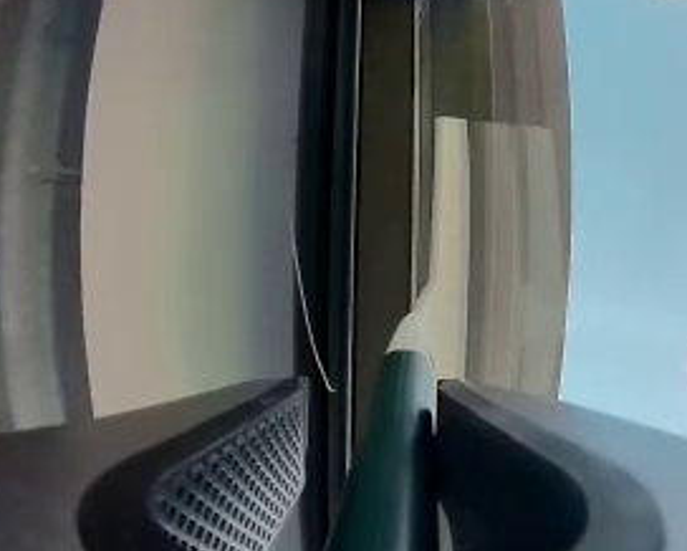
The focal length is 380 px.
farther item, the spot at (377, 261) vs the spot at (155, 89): The spot at (155, 89)
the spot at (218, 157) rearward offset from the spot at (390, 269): 7.6 cm
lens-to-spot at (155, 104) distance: 37.2 cm
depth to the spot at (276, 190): 40.1 cm
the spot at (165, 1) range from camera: 34.9 cm
